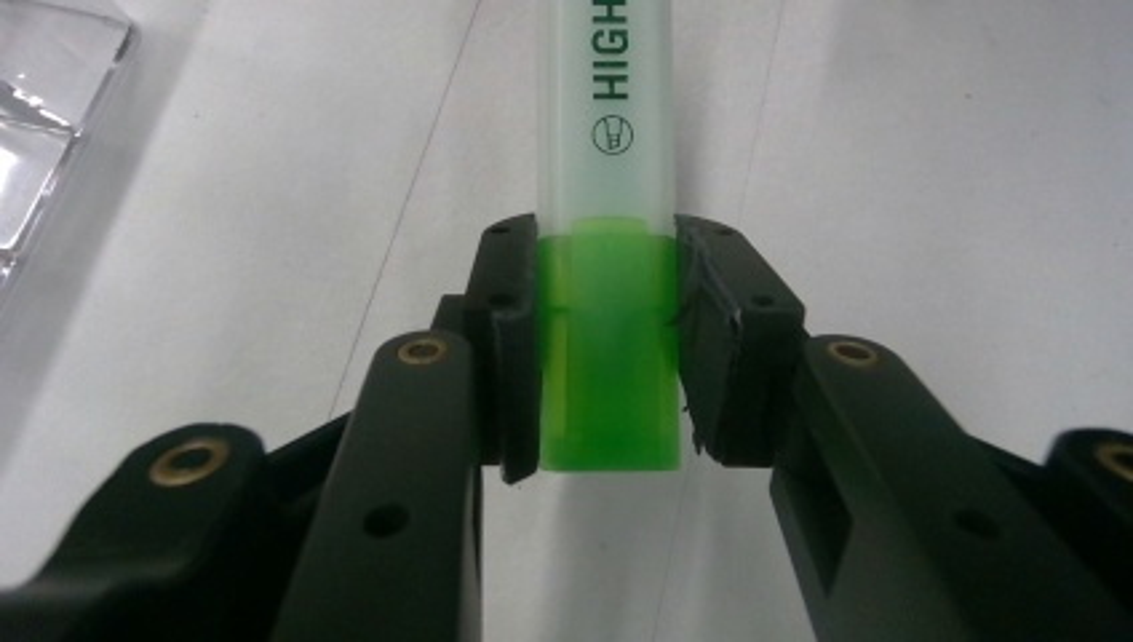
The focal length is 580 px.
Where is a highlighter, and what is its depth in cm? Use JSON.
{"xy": [615, 108], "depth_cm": 9.4}
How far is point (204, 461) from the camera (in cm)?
6.1
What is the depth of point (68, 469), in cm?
15.1
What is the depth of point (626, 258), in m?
0.09
